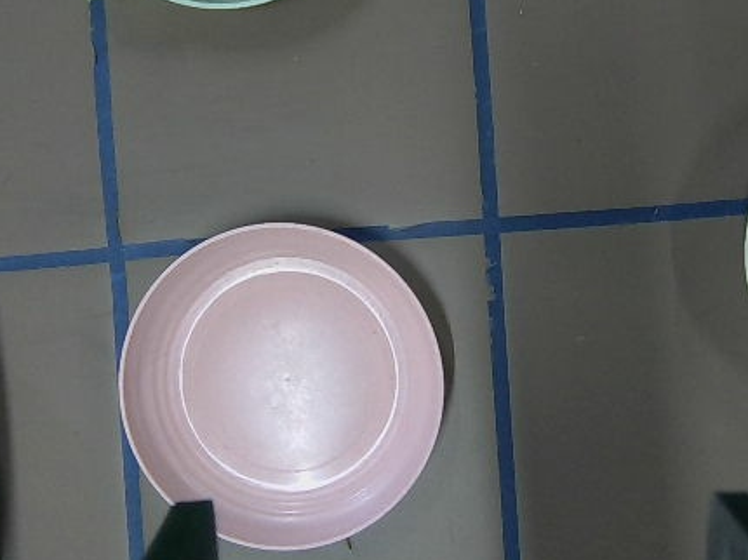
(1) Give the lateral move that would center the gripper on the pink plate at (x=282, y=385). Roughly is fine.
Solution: Left by 9 centimetres
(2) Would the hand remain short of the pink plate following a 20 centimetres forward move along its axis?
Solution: Yes
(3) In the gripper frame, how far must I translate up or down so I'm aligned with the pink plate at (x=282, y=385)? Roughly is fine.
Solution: Down by 8 centimetres
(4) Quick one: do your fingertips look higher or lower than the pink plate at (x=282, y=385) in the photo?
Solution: Lower
